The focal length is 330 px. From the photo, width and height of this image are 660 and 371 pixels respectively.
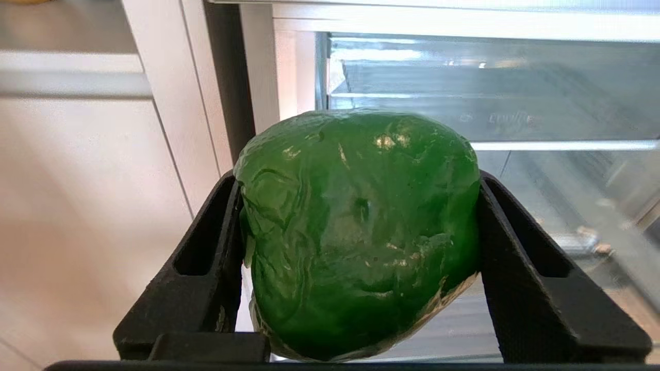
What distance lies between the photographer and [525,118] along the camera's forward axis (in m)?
0.49

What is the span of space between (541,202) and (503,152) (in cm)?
14.3

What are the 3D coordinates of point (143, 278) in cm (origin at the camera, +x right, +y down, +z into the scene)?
(-34.3, 16.8, 60.0)

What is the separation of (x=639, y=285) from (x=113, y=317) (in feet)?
3.08

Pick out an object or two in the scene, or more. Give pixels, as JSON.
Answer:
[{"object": "glossy green bell pepper", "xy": [358, 232]}, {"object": "see-through fridge drawer", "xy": [515, 103]}]

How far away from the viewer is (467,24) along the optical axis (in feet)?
0.97

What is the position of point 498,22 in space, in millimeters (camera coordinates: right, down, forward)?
(153, -150, 300)

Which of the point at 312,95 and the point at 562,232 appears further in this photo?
the point at 562,232

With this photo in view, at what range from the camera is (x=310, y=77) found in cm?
36.5

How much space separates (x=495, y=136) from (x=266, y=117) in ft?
1.14

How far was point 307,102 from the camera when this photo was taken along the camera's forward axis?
39.2 centimetres

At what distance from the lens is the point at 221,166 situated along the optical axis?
465 mm

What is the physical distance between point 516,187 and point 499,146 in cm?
12.9

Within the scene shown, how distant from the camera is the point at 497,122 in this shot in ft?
1.61

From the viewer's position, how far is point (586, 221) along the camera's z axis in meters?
0.59

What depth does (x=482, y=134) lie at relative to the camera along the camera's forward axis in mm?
501
